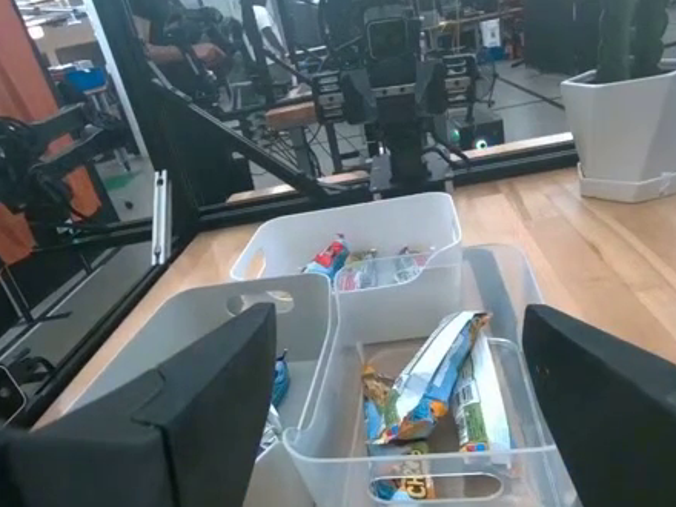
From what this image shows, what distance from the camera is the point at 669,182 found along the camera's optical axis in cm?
54.8

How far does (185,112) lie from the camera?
0.76 m

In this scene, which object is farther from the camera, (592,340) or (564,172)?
(564,172)

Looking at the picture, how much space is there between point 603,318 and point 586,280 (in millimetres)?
63

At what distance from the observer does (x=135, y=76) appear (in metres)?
0.72

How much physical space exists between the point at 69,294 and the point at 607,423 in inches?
131.98

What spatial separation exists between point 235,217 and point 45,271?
2.65 m

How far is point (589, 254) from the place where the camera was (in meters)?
0.48

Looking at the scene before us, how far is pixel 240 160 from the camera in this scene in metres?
0.86

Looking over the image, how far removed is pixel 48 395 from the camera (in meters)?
0.47

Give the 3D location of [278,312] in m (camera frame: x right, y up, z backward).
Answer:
(-0.047, -0.048, -0.410)

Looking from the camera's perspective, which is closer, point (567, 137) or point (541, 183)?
point (541, 183)

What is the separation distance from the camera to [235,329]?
89 millimetres

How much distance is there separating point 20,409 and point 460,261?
389 mm

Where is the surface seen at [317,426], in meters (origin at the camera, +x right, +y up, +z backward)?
(-0.012, -0.103, -0.300)

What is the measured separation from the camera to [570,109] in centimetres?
59.2

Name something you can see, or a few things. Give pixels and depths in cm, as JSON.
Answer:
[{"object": "silver-blue bars", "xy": [429, 378], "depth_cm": 31.3}]

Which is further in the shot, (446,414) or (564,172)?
(564,172)
